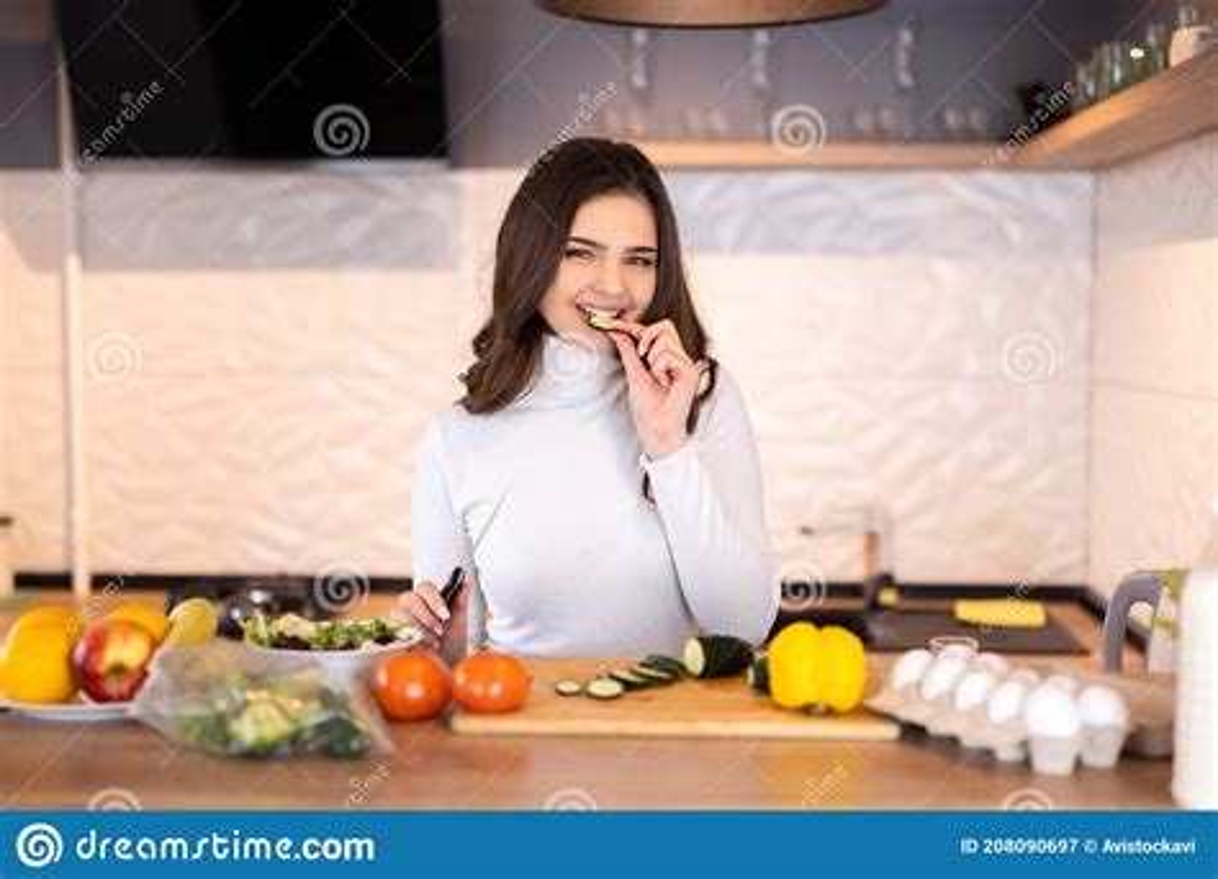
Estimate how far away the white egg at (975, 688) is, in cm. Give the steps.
Endpoints: (984, 670), (959, 711)
Real span ≈ 4.1 cm
Span in the image = √((984 − 959)² + (711 − 670)²) = 48 px
Focal length ≈ 1550 px
Depth = focal length × real span / span in the image = 1550 × 4.1 / 48 = 132.4 cm
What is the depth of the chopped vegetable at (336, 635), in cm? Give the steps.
Endpoints: (241, 629), (412, 638)
Real span ≈ 16.4 cm
Span in the image = √((412 − 241)² + (638 − 629)²) = 171 px
Depth = focal length × real span / span in the image = 1550 × 16.4 / 171 = 148.7 cm
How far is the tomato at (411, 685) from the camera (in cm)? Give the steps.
Endpoints: (371, 685), (451, 685)
Real span ≈ 7.2 cm
Span in the image = 451 − 371 = 80 px
Depth = focal length × real span / span in the image = 1550 × 7.2 / 80 = 139.5 cm
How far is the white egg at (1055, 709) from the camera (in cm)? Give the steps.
Endpoints: (1023, 714), (1079, 714)
Real span ≈ 4.5 cm
Span in the image = 1079 − 1023 = 56 px
Depth = focal length × real span / span in the image = 1550 × 4.5 / 56 = 124.6 cm
